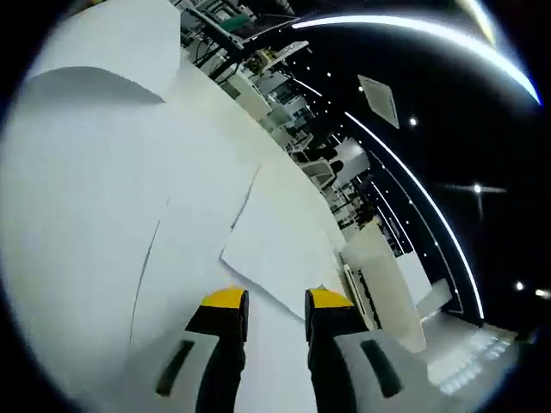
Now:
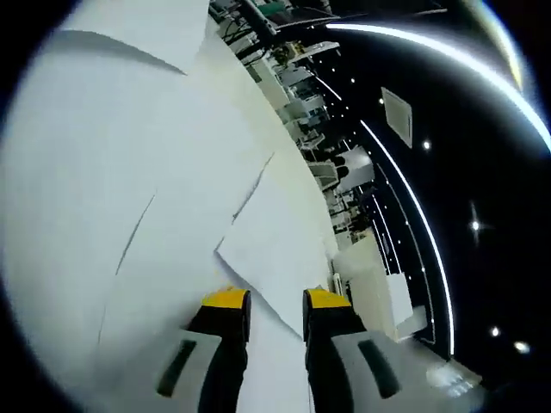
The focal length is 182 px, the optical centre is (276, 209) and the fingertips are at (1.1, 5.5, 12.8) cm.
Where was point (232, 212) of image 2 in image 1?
[229, 224]
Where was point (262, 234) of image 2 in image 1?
[262, 240]
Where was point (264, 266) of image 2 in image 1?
[269, 267]
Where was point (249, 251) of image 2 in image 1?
[252, 256]
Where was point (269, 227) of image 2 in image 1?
[268, 234]
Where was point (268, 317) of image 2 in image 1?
[278, 311]
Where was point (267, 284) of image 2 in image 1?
[273, 283]
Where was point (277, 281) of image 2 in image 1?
[283, 280]
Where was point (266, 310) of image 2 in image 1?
[275, 305]
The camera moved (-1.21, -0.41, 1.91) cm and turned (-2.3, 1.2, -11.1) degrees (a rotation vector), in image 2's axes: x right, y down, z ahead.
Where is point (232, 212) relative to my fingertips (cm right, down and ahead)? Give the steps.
In image 1: (229, 224)
Lens distortion: small
Without the rotation = (229, 224) rotated by (2.3, -1.2, 11.1) degrees = (224, 207)
Disparity in x = 224 − 232 = -8 px, too small to triangulate
Depth ≈ 14.5 cm
Right of the camera = (x − centre x) × depth / focal length = (232 − 276) × 14.5 / 182 = -3.5 cm
Down from the camera = (y − centre y) × depth / focal length = (212 − 209) × 14.5 / 182 = 0.2 cm
From the fingertips = (right, down, depth) − fingertips = (-3.5, 0.2, 14.5) − (1.1, 5.5, 12.8) = (-4.6, -5.3, 1.7) cm
If I closed now, would that point be between the fingertips? no
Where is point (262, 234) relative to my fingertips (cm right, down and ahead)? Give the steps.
In image 1: (262, 240)
Lens distortion: small
Without the rotation = (262, 240) rotated by (2.3, -1.2, 11.1) degrees = (253, 229)
Disparity in x = 253 − 262 = -9 px, too small to triangulate
Depth ≈ 17.9 cm
Right of the camera = (x − centre x) × depth / focal length = (262 − 276) × 17.9 / 182 = -1.4 cm
Down from the camera = (y − centre y) × depth / focal length = (234 − 209) × 17.9 / 182 = 2.5 cm
From the fingertips = (right, down, depth) − fingertips = (-1.4, 2.5, 17.9) − (1.1, 5.5, 12.8) = (-2.5, -3.0, 5.1) cm
If I closed now, would that point be between the fingertips? no
